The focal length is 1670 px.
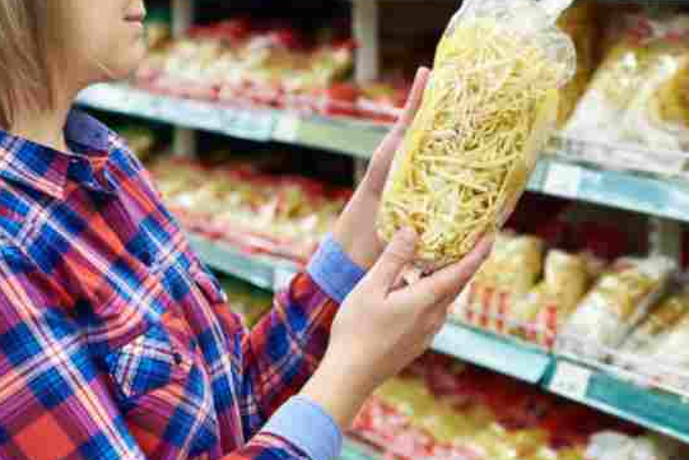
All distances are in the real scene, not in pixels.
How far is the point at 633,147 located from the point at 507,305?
49 centimetres

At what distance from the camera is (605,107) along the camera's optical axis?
9.01 ft

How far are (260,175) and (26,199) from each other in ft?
9.68

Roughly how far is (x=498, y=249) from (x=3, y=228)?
176cm

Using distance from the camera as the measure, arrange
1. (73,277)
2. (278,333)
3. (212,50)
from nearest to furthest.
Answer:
1. (73,277)
2. (278,333)
3. (212,50)

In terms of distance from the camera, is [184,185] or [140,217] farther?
[184,185]

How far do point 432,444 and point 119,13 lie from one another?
186 cm

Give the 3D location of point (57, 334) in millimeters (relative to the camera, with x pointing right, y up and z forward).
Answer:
(-228, -84, 1358)

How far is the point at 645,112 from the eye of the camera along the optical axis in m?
2.64

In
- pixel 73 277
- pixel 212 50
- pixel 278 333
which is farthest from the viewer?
pixel 212 50

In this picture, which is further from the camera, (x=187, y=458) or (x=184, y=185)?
(x=184, y=185)

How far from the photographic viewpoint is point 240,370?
5.47 feet

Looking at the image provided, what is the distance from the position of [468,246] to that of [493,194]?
61 mm

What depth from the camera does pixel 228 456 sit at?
1.42 meters

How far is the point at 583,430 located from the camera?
9.99 feet

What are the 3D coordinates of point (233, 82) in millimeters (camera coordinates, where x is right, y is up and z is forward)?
(-265, 356, 4086)

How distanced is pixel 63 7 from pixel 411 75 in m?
2.34

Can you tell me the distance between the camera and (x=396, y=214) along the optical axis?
5.15 ft

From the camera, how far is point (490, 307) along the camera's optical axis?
301cm

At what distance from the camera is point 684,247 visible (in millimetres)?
3106

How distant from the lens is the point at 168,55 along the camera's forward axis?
4561mm

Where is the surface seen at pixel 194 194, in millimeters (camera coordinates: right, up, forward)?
(-388, 92, 4396)

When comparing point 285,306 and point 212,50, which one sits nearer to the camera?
point 285,306
